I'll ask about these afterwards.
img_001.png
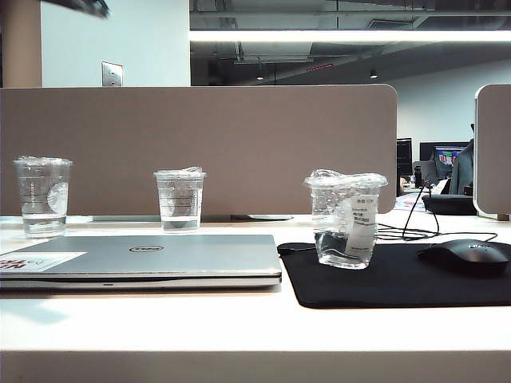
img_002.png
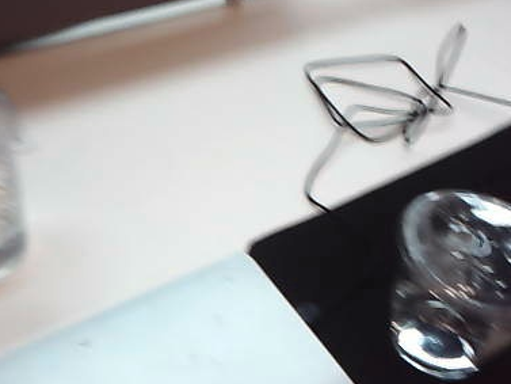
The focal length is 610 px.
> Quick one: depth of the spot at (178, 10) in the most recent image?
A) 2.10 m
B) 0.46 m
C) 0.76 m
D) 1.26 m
C) 0.76 m
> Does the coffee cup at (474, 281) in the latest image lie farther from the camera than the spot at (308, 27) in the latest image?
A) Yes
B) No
B) No
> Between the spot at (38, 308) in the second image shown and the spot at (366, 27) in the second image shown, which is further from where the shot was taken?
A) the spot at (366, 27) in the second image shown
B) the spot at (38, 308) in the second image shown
A) the spot at (366, 27) in the second image shown
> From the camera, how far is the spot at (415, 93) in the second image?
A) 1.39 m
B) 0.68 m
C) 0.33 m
B) 0.68 m
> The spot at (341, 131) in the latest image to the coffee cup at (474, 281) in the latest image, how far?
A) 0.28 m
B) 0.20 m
A) 0.28 m
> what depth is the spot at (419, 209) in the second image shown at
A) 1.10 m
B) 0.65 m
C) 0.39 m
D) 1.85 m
C) 0.39 m
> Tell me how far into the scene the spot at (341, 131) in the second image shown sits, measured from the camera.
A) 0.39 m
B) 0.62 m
B) 0.62 m
